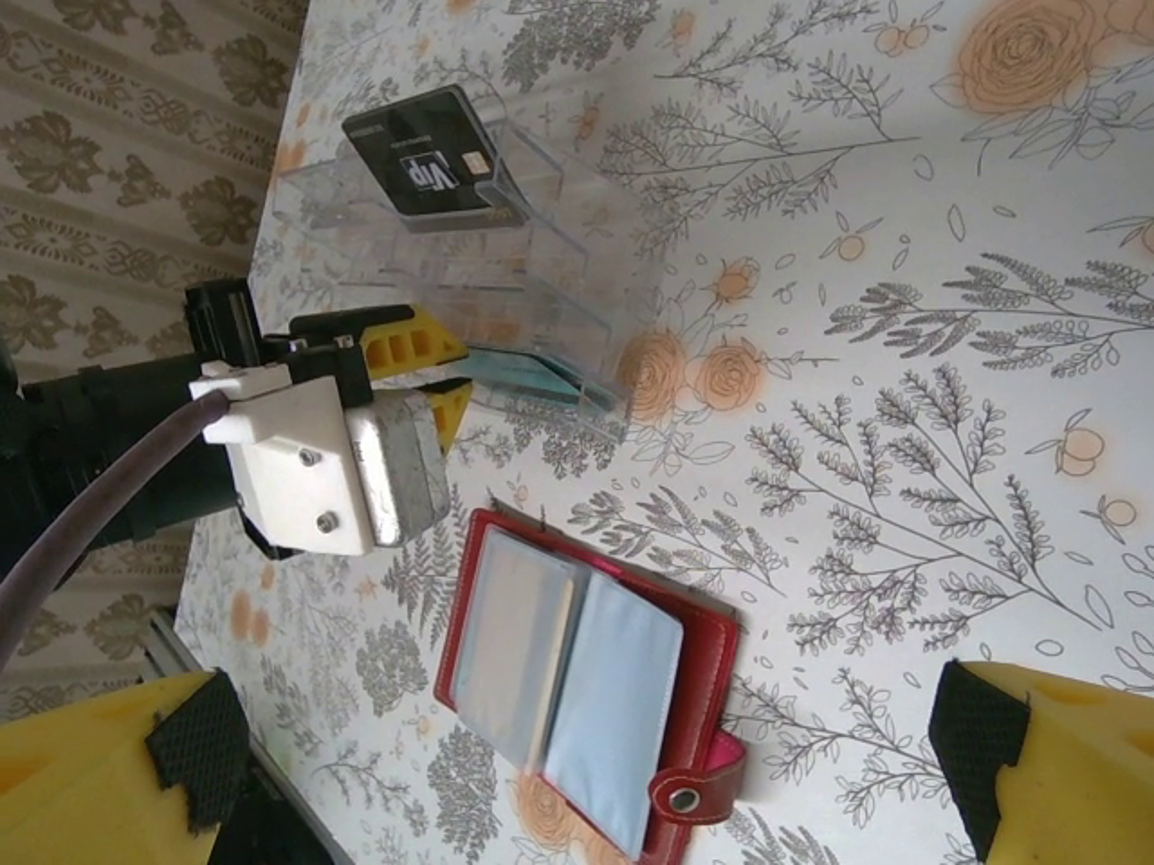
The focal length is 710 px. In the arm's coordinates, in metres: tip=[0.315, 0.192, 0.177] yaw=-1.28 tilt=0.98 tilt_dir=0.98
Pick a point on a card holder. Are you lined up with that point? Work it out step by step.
Card holder: pixel (588, 678)
Where the gripper would land if lowered vertically: (962, 646)
Offset right in the image ≈ -0.145 m
Offset up in the image ≈ -0.014 m
Image right, in the arm's axes = (cos(yaw), sin(yaw)) = (cos(-1.28), sin(-1.28)) = (0.287, -0.958)
Image up, in the arm's axes = (-sin(yaw), cos(yaw)) = (0.958, 0.287)
Move = offset right × image right + offset up × image up = -0.145 × (0.287, -0.958) + (-0.014) × (0.958, 0.287) = (-0.055, 0.135) m
Goal = tip + move = (0.315, 0.192) + (-0.055, 0.135) = (0.260, 0.327) m
Distance to move = √((-0.055)² + 0.135²) = 0.146 m
Lined up (within 0.02 m)? 0.146 ≥ 0.02, so no
